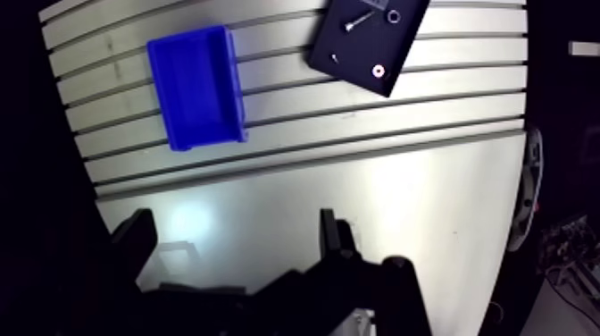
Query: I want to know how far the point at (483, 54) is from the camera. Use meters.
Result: 0.466 m
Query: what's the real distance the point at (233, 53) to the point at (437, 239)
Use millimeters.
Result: 494 mm
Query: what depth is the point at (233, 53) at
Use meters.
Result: 0.440 m
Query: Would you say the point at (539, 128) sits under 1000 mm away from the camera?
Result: nope
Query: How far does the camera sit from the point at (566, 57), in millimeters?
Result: 1354 mm
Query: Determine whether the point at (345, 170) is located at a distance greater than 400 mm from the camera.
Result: yep
